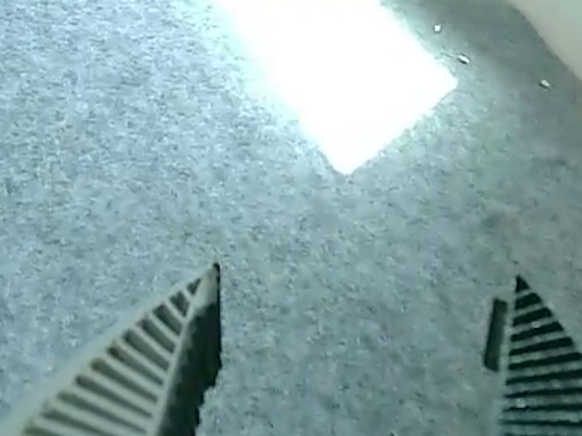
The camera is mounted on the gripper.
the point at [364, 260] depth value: 33.0 cm
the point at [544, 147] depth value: 46.3 cm
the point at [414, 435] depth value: 27.6 cm
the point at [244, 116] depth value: 36.8 cm
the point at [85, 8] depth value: 38.9 cm
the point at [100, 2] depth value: 39.8 cm
